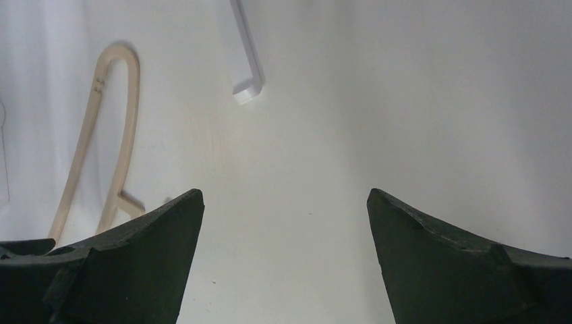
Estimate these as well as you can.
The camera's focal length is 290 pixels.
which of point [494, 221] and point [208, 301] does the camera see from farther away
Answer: Point [208, 301]
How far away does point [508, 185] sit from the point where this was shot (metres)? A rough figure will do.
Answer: 0.25 m
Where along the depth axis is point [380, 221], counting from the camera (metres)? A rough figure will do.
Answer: 0.13 m
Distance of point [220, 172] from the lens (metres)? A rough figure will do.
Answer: 0.36 m
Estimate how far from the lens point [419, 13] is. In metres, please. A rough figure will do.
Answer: 0.28 m
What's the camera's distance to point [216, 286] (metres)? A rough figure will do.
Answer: 0.36 m
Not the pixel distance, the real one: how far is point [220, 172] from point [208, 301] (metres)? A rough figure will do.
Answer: 0.16 m
